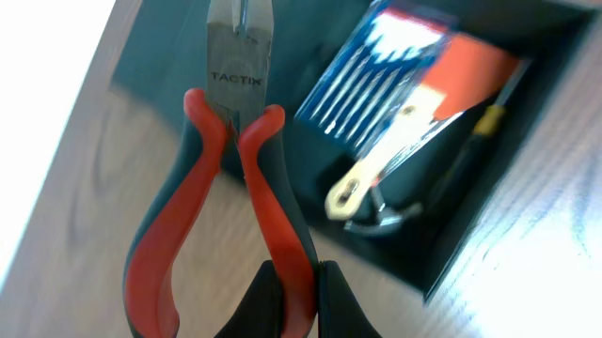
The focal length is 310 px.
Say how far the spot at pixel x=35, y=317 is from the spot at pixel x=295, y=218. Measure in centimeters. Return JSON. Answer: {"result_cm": 53.6}
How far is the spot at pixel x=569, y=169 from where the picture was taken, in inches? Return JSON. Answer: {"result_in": 9.2}
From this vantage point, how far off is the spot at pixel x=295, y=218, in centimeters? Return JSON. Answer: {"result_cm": 7.5}
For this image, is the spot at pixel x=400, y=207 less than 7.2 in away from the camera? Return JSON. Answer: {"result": false}
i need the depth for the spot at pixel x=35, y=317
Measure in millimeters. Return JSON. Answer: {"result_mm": 416}
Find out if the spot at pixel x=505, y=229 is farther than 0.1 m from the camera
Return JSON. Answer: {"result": true}
